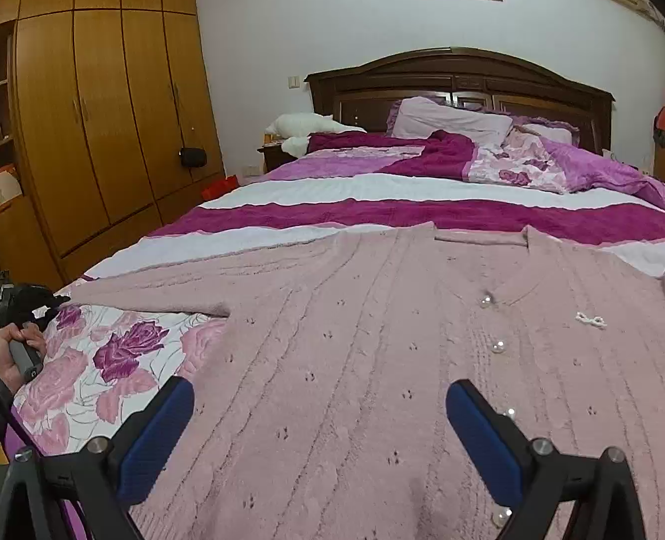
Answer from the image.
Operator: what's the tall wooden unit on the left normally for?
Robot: storing clothes
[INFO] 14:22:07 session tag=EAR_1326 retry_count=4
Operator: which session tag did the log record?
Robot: The session tag in the log is EAR_1326.
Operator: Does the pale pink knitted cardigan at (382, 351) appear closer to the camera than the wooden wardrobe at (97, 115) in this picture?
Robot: Yes
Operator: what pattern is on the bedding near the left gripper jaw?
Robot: It has large pink and purple flowers on a white background.
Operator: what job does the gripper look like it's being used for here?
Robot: handling or folding clothing on a bed
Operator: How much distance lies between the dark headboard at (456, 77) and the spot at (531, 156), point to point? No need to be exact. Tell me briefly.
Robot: It's about 112 centimetres.
